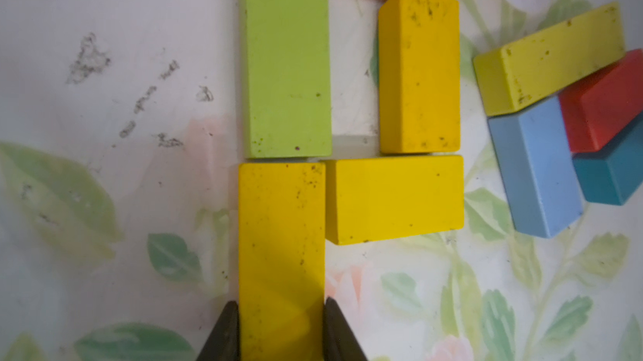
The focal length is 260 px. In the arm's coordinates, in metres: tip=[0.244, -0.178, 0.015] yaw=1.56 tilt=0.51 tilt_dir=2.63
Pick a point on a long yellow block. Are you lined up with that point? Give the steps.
Long yellow block: at (281, 234)
Spot straight below the gripper: (283, 316)
Gap right in the picture ≈ -0.003 m
Gap up in the picture ≈ 0.030 m
Picture right, in the arm's axes = (cos(yaw), sin(yaw)) = (cos(1.56), sin(1.56)) = (0.011, 1.000)
Picture up, in the arm's axes = (-sin(yaw), cos(yaw)) = (-1.000, 0.011)
Move = gap right × picture right + gap up × picture up = -0.003 × (0.011, 1.000) + 0.030 × (-1.000, 0.011) = (-0.030, -0.003) m
New position = tip + move = (0.244, -0.178) + (-0.030, -0.003) = (0.214, -0.181) m
Distance to move = √((-0.030)² + (-0.003)²) = 0.030 m
Lined up (within 0.02 m)? 0.030 ≥ 0.02, so no
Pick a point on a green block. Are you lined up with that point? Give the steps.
Green block: at (286, 61)
Spot straight below the gripper: (283, 316)
Gap right in the picture ≈ -0.001 m
Gap up in the picture ≈ 0.084 m
Picture right, in the arm's axes = (cos(yaw), sin(yaw)) = (cos(1.56), sin(1.56)) = (0.011, 1.000)
Picture up, in the arm's axes = (-sin(yaw), cos(yaw)) = (-1.000, 0.011)
Move = gap right × picture right + gap up × picture up = -0.001 × (0.011, 1.000) + 0.084 × (-1.000, 0.011) = (-0.084, 0.000) m
New position = tip + move = (0.244, -0.178) + (-0.084, 0.000) = (0.160, -0.178) m
Distance to move = √((-0.084)² + 0.000²) = 0.084 m
Lined up (within 0.02 m)? 0.084 ≥ 0.02, so no
